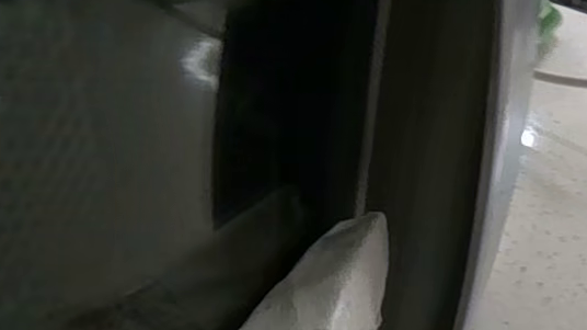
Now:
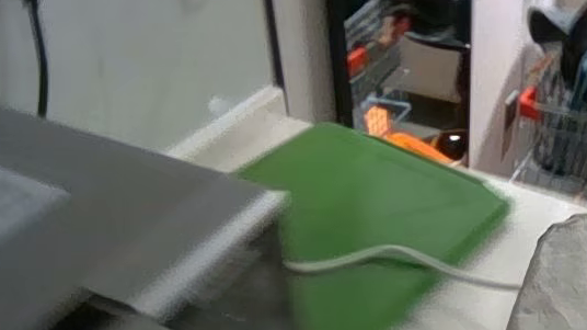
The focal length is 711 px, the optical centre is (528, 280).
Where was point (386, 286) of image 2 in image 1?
hidden
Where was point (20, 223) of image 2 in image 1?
out of view
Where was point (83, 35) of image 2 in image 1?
out of view
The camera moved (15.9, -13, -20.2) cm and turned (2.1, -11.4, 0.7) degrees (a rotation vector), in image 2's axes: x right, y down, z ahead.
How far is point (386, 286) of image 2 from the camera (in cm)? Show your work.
In image 1: hidden, so can't triangulate
Estimated depth ≈ 71.3 cm
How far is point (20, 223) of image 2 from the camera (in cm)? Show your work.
In image 1: out of view, so can't triangulate
Estimated depth ≈ 33.0 cm
